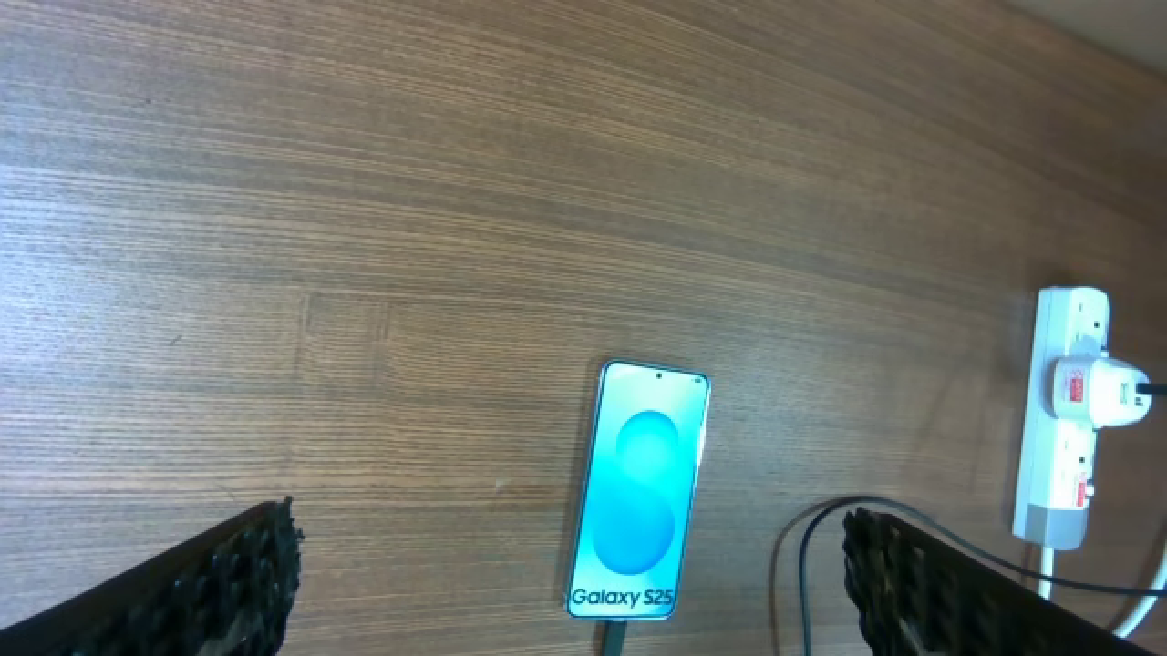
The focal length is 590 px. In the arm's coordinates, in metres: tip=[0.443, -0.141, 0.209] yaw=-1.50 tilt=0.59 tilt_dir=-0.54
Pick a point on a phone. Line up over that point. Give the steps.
Phone: pixel (653, 398)
Where the gripper would land: (426, 399)
Gap right in the picture ~ 0.127 m
Gap up in the picture ~ -0.002 m
Picture right, in the arm's axes = (cos(yaw), sin(yaw)) = (cos(-1.50), sin(-1.50)) = (0.071, -0.997)
Picture up, in the arm's axes = (-sin(yaw), cos(yaw)) = (0.997, 0.071)
Move = gap right * picture right + gap up * picture up = 0.127 * (0.071, -0.997) + (-0.002) * (0.997, 0.071) = (0.007, -0.127) m
Target = tip + move = (0.443, -0.141) + (0.007, -0.127) = (0.450, -0.268) m
Distance to move = sqrt(0.007**2 + (-0.127)**2) = 0.127 m
Lined up to begin with (within 0.02 m)? 0.127 >= 0.02, so no
